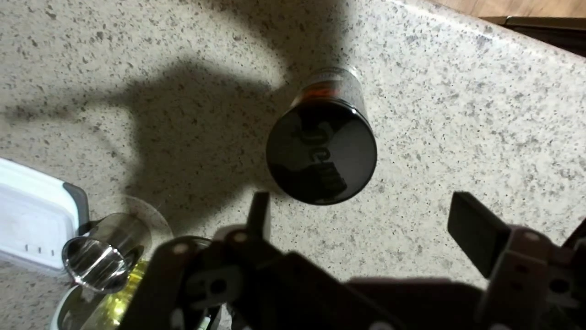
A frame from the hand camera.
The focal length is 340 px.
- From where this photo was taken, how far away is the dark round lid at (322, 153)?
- 23.0 cm
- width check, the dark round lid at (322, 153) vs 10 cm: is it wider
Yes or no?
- No
